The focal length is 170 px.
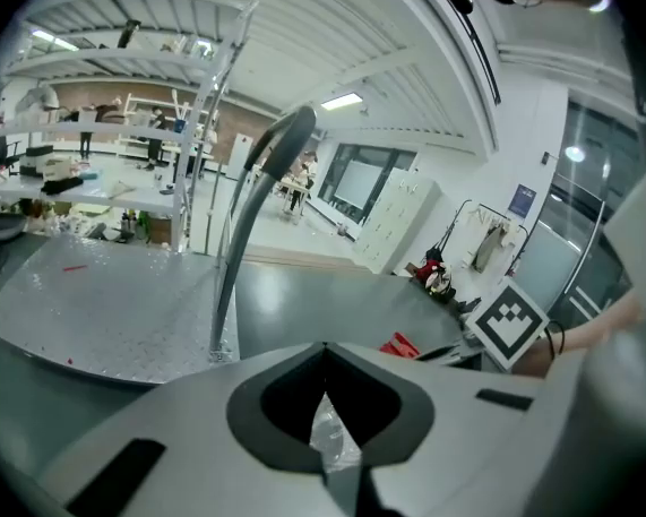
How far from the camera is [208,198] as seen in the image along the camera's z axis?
2848 mm

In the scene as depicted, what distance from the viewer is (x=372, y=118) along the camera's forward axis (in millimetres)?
3157

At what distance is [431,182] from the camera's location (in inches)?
90.40

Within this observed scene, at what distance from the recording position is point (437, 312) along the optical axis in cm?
179.5

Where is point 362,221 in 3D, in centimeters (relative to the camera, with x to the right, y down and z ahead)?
(101.8, -96.0, 427.4)

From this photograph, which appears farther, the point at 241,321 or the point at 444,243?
the point at 444,243

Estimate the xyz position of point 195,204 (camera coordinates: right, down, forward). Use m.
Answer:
(-2.153, -0.918, 2.411)

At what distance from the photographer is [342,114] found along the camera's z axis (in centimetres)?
360.3

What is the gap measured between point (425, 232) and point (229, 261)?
319.3 cm

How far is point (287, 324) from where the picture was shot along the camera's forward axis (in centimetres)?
89.4

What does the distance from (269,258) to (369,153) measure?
14.234 ft

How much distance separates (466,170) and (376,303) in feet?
9.08

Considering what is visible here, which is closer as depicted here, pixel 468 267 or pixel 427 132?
pixel 468 267

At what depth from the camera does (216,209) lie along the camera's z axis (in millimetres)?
2568

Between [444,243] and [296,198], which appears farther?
[296,198]

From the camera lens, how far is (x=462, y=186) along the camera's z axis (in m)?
2.24

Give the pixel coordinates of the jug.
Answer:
(330, 433)

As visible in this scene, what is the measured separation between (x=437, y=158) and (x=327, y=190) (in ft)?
11.46
